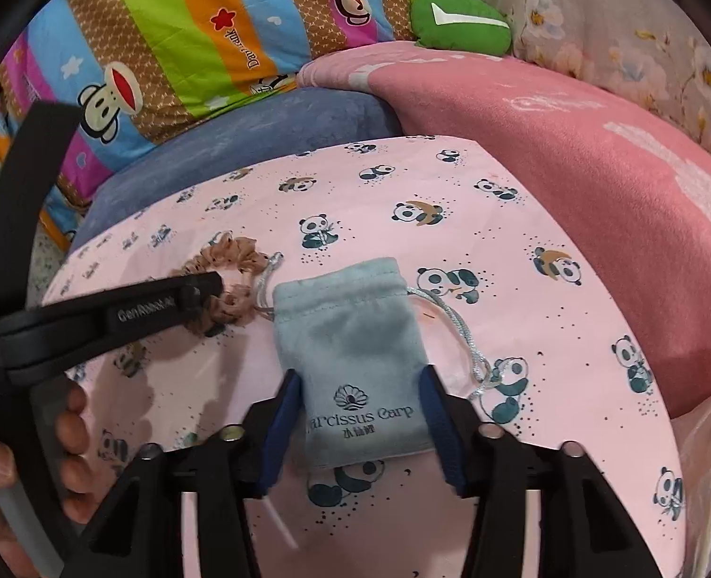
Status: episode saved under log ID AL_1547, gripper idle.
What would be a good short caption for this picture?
Gripper over a drawstring pouch on panda-print fabric
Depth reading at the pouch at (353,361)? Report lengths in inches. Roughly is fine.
5 inches
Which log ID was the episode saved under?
The episode was saved under log ID AL_1547.
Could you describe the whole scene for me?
A black gripper reaches over a pale pink surface printed with pandas, where a small blue-grey drawstring pouch and a brown scrunchie lie. Behind it are colorful striped fabric with cartoon monkey faces, a blue cushion-like shape, a pink blanket and a green item. Part of a hand shows at the left edge.
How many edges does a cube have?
Twelve edges
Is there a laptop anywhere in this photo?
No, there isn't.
